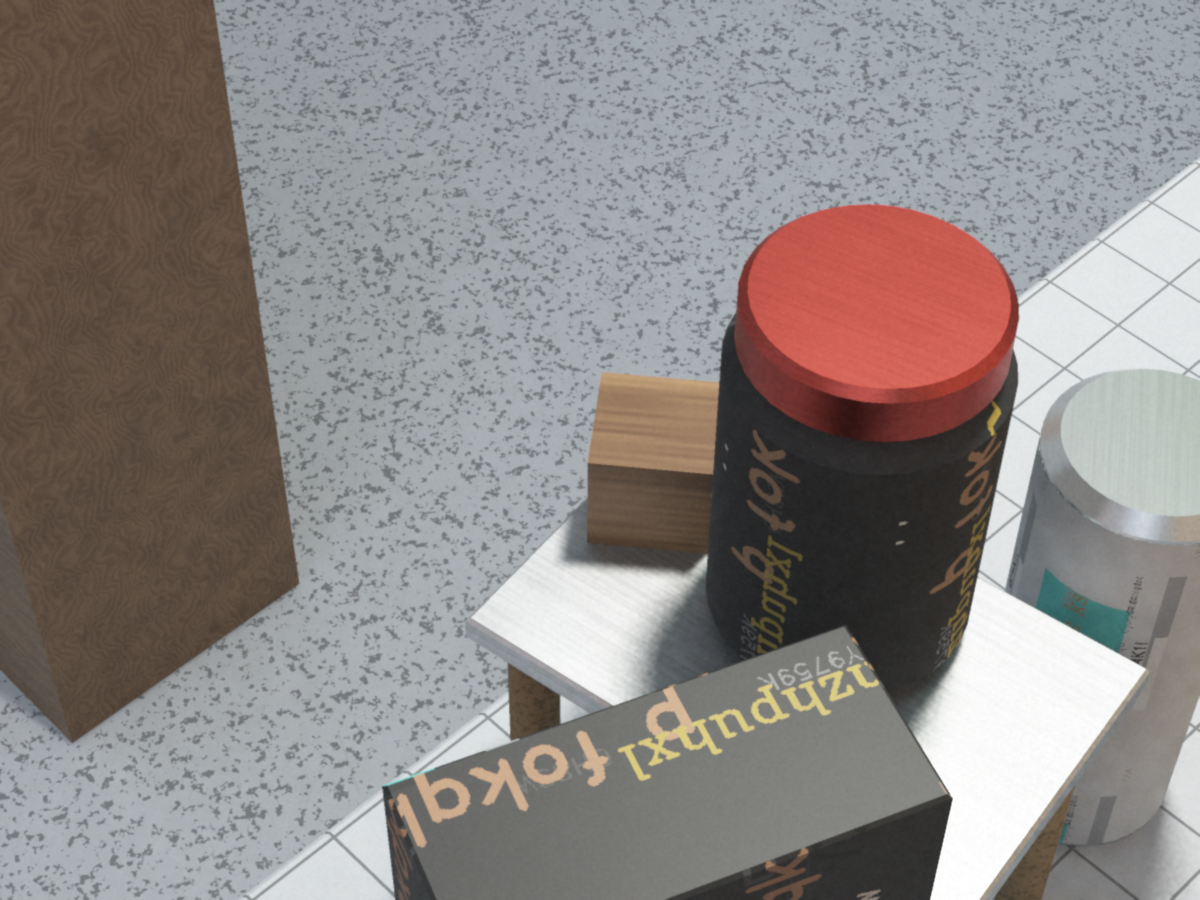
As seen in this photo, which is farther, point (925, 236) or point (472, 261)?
point (472, 261)

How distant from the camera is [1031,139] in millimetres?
1951

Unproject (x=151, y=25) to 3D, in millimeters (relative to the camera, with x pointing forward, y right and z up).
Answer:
(1216, -239, 226)

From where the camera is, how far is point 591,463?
1.701ft

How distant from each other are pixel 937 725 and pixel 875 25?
5.308 feet

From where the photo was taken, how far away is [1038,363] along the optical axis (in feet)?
2.364

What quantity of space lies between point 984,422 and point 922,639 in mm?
62

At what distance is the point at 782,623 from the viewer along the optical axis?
49.1cm

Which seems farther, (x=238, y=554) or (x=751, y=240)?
(x=751, y=240)

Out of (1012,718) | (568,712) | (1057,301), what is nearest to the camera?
(1012,718)

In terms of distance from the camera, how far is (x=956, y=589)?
1.608 ft

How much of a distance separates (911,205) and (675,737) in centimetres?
153.6

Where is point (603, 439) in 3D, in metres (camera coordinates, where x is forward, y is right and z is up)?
(0.523, 0.001, 0.002)

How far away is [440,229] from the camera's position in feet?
6.138

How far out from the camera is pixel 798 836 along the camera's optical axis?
15.20 inches

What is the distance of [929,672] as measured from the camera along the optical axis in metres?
0.508

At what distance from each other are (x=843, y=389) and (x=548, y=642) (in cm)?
11.6

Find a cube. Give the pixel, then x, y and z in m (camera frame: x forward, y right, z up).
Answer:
(652, 463), at (0.519, 0.012, -0.003)
